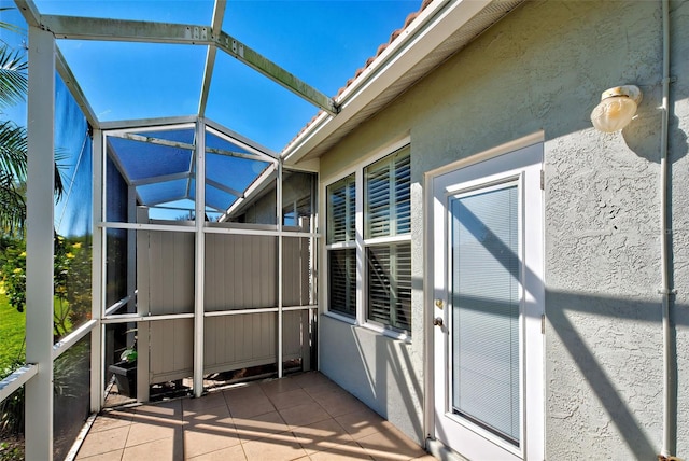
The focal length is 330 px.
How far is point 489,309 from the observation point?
2340mm

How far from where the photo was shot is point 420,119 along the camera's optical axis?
293cm

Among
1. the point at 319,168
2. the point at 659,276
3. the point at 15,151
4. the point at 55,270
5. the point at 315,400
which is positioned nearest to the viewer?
the point at 659,276

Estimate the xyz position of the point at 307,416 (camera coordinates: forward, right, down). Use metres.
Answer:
(3.46, -0.39, 1.97)

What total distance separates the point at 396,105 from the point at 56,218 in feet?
9.92

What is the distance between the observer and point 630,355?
1543mm

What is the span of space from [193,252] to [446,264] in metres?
3.14

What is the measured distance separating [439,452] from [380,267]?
174cm

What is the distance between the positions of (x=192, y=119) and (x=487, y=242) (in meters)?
3.80

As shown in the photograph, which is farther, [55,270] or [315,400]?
[315,400]

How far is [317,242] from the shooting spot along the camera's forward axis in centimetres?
487

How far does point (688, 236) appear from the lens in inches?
54.1

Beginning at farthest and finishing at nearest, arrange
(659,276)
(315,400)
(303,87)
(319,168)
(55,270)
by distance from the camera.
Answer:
(319,168) > (315,400) > (303,87) > (55,270) > (659,276)

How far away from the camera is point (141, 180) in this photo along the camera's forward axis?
15.2 feet

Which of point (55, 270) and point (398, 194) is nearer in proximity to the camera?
point (55, 270)

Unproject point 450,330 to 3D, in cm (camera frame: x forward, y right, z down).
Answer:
(265, 86, 81)

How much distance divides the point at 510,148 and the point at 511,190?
0.28m

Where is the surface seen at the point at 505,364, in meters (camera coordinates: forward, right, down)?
(2.22, 1.09, 0.91)

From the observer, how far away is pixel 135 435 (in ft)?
10.2

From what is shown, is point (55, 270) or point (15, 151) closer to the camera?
point (15, 151)

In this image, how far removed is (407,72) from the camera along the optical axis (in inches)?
107

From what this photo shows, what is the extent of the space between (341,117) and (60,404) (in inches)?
138

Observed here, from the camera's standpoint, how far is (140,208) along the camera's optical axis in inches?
153
